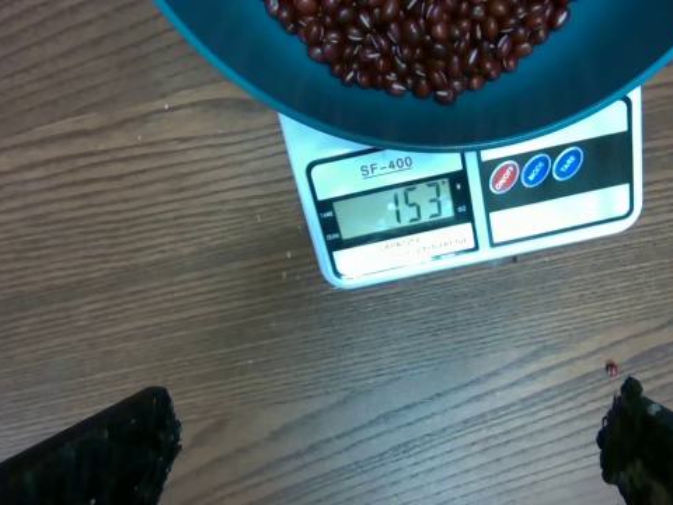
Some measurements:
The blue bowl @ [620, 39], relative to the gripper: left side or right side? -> Right.
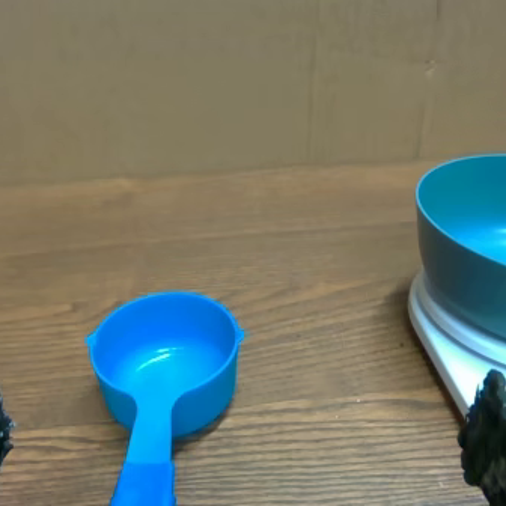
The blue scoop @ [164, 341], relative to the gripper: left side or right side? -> Left.
